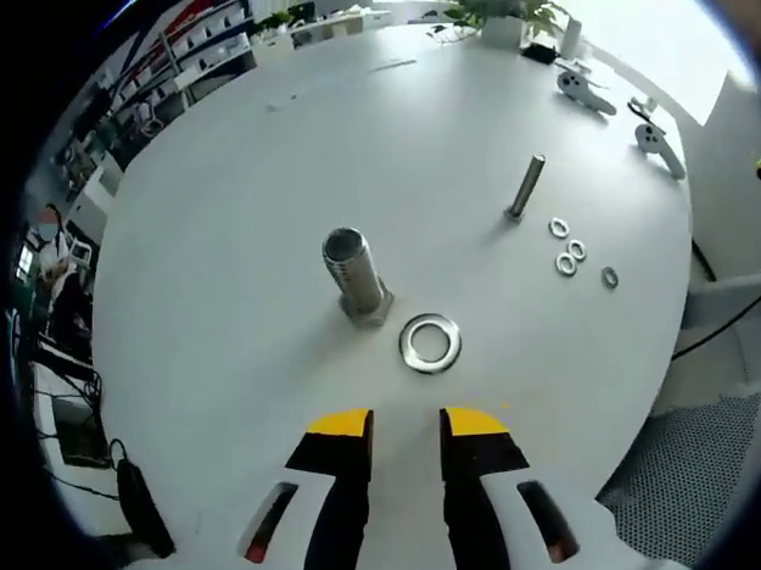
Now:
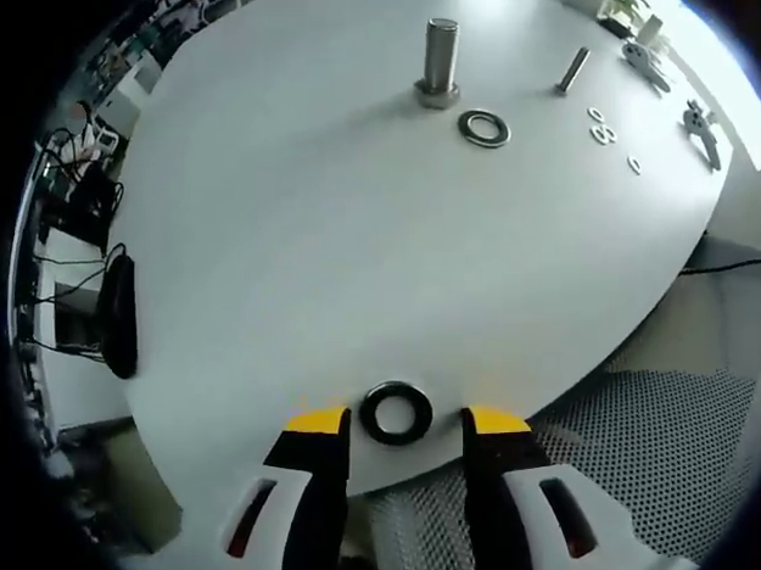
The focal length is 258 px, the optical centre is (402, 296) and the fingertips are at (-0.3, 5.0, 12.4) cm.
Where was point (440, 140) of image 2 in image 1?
[384, 374]
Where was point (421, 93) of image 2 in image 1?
[350, 315]
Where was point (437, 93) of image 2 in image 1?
[366, 312]
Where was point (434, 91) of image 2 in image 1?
[361, 312]
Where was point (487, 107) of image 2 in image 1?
[430, 299]
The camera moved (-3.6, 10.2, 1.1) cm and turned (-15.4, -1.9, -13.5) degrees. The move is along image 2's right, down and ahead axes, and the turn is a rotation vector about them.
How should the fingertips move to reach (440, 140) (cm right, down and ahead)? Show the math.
Match in image 1: (384, 374)
Lens distortion: too large to triangulate
Estimated depth ~ 14.0 cm
Right of the camera ~ 2.4 cm
Down from the camera ~ -9.8 cm
From the fingertips = (right, down, depth) - fingertips = (2.4, -9.8, 14.0) - (-0.3, 5.0, 12.4) = (2.7, -14.8, 1.6) cm
Between the fingers? no
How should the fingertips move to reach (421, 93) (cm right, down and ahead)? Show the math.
Match in image 1: (350, 315)
Lens distortion: too large to triangulate
Estimated depth ~ 13.5 cm
Right of the camera ~ 1.3 cm
Down from the camera ~ -13.8 cm
From the fingertips = (right, down, depth) - fingertips = (1.3, -13.8, 13.5) - (-0.3, 5.0, 12.4) = (1.6, -18.8, 1.1) cm
Between the fingers? no
